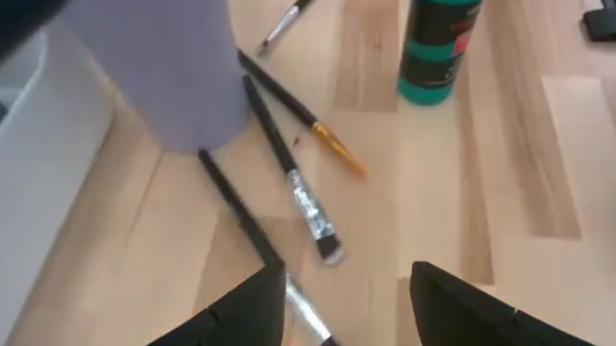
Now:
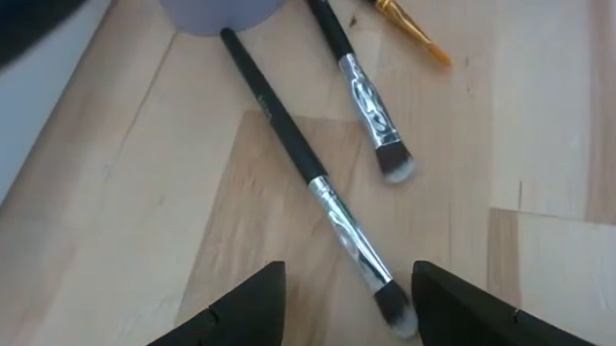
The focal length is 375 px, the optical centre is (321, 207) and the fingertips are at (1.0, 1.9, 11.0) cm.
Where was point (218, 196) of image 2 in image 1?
[200, 283]
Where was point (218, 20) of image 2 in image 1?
[195, 141]
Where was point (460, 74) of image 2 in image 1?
[374, 180]
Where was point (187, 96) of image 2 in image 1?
[172, 206]
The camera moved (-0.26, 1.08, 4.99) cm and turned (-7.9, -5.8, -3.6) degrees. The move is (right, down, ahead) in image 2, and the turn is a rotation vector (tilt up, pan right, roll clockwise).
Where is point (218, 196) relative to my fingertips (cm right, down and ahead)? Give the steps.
In image 1: (200, 283)
Lens distortion: small
With the camera's turn undone = (200, 283) rotated by (7.9, 5.8, 3.6) degrees = (240, 223)
Disparity in y = 223 - 196 = 27 px
Pixels from centre = 223 - 207 = 16 px
Depth = (focal length × move down - pixels from centre × move ahead) / disparity = (375 × 1.08 - 16 × 4.99) / 27 = (405 - 79.84) / 27 = 325.16 / 27 = 12.0 cm
Right of the camera = (x - centre x) × depth / focal length = (218 - 321) × 12.0 / 375 = -3.3 cm
Down from the camera = (y - centre y) × depth / focal length = (196 - 207) × 12.0 / 375 = -0.4 cm
From the fingertips = (right, down, depth) - fingertips = (-3.3, -0.4, 12.0) - (1.0, 1.9, 11.0) = (-4.3, -2.3, 1.0) cm
Would closing now pinch that exact spot? no
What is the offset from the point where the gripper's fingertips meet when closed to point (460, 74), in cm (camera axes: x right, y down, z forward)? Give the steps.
In image 1: (374, 180)
Lens distortion: small
With the camera's turn undone = (374, 180) rotated by (7.9, 5.8, 3.6) degrees = (418, 131)
Disparity in y = 131 - 74 = 57 px
Pixels from centre = 131 - 207 = -76 px
Depth = (focal length × move down - pixels from centre × move ahead) / disparity = (375 × 1.08 - (-76) × 4.99) / 57 = (405 - (-379.24)) / 57 = 784.24 / 57 = 13.8 cm
Right of the camera = (x - centre x) × depth / focal length = (460 - 321) × 13.8 / 375 = 5.1 cm
Down from the camera = (y - centre y) × depth / focal length = (74 - 207) × 13.8 / 375 = -4.9 cm
From the fingertips = (right, down, depth) - fingertips = (5.1, -4.9, 13.8) - (1.0, 1.9, 11.0) = (4.1, -6.8, 2.8) cm
Would closing now pinch that exact spot? no
